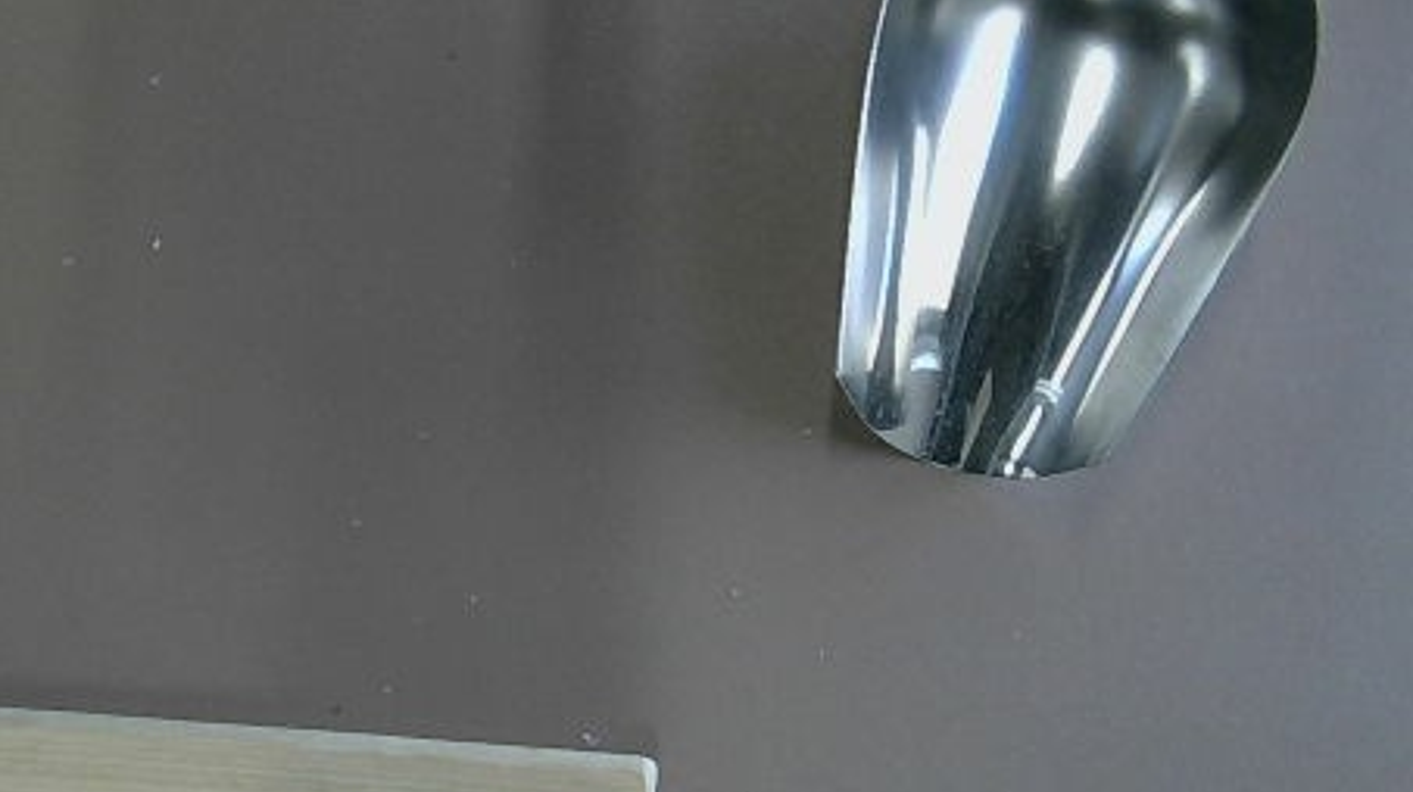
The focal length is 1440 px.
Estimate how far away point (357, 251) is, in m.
0.369
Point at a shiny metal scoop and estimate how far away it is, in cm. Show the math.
Pixel: (1093, 70)
Endpoints: (875, 52), (1284, 154)
Size in pixels = √((1284 - 875)² + (154 - 52)²) = 422 px
Real size ≈ 9.3 cm
Distance = focal length × real size / size in pixels = 1440 × 9.3 / 422 = 31.7 cm
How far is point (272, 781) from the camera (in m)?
0.356
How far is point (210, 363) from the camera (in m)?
0.372
